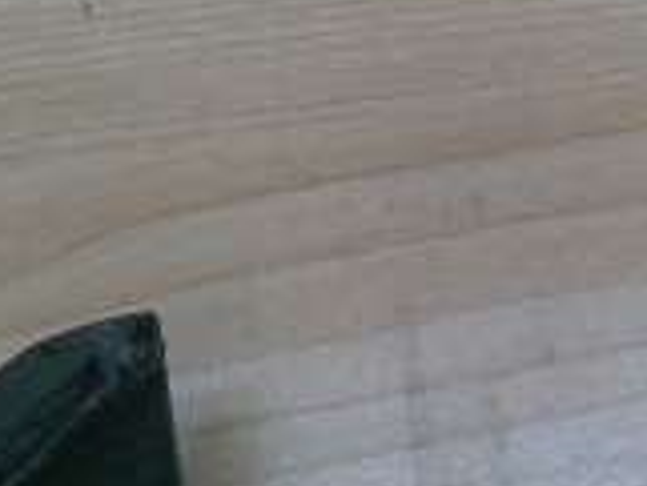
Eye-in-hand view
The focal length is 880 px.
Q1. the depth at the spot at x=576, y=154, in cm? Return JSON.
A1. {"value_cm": 12.4}

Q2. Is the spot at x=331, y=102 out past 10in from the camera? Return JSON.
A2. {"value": false}

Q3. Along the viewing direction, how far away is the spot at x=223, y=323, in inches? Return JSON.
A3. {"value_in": 4.7}

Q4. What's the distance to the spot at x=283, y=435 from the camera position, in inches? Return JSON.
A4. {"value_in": 4.4}

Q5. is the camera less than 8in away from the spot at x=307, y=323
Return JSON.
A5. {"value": true}

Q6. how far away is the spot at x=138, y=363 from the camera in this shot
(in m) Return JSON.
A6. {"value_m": 0.086}

